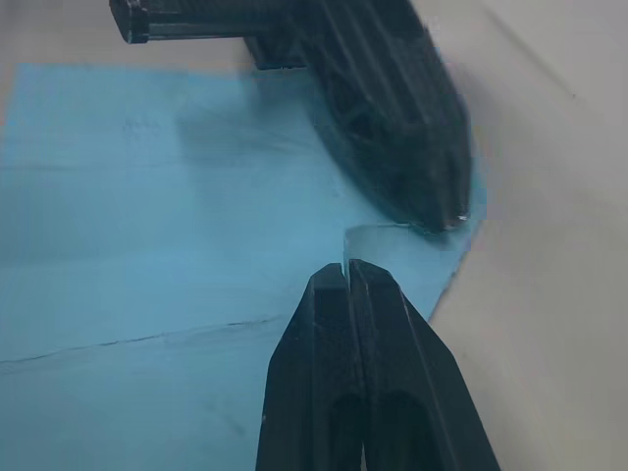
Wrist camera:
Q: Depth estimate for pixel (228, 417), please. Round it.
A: Approximately 0.08 m
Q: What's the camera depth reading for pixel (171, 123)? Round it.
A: Approximately 0.13 m
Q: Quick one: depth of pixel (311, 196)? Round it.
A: Approximately 0.12 m
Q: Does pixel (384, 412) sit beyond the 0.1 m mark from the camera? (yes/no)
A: No
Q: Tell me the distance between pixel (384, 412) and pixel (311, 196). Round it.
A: Approximately 0.07 m
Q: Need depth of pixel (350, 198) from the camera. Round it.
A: Approximately 0.12 m
